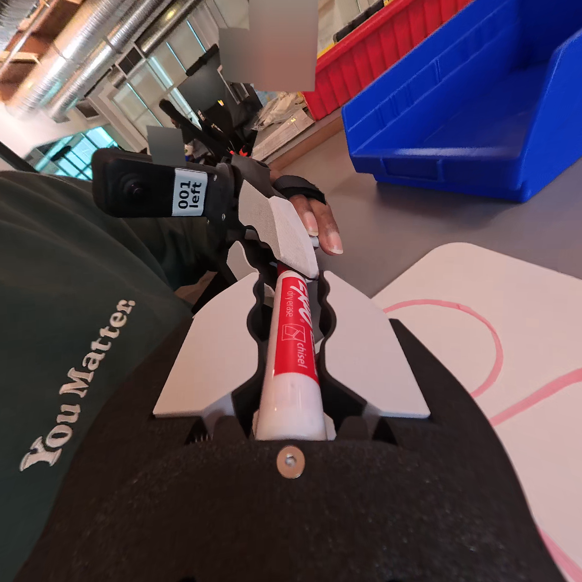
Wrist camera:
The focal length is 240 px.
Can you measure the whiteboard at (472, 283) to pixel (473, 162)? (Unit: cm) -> Roughly 9.7 centimetres
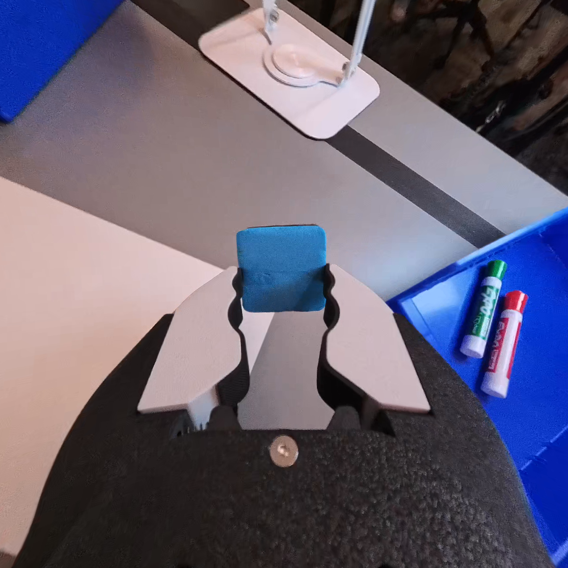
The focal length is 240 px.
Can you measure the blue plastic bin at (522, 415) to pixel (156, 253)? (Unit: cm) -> Roughly 39.5 centimetres
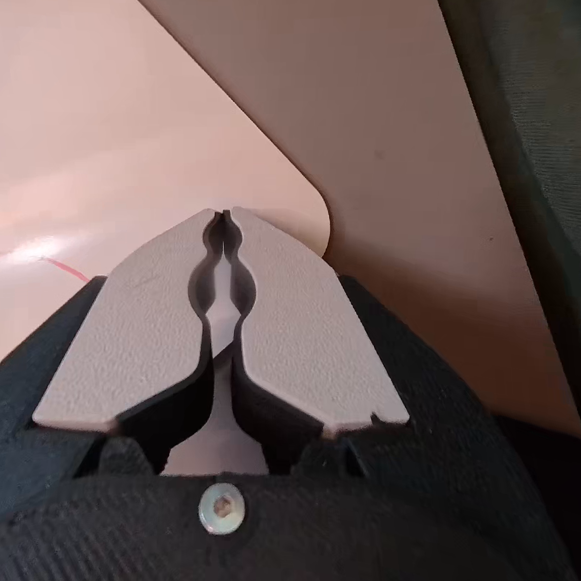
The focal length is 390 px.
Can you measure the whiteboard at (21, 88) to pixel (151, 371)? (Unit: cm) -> Roughly 13.9 centimetres
